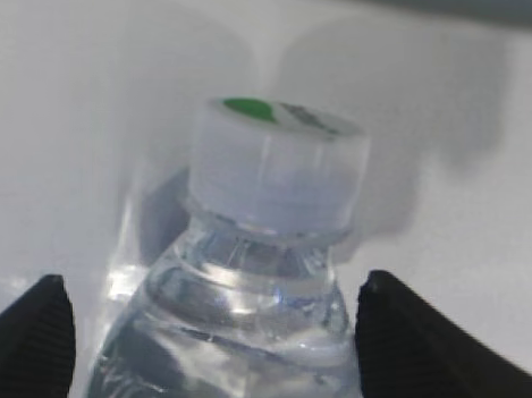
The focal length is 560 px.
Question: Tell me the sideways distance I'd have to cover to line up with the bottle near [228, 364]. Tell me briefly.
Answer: From here, 0.3 centimetres right.

